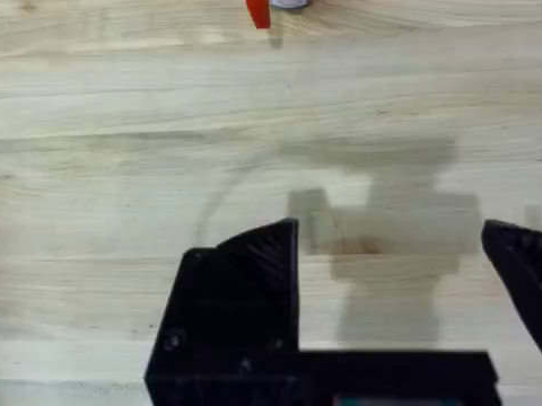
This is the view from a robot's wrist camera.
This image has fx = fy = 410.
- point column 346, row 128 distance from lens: 0.429 m.
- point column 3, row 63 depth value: 0.491 m.
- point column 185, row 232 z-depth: 0.456 m.
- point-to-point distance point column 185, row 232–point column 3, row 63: 0.287 m.
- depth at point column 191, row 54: 0.456 m.
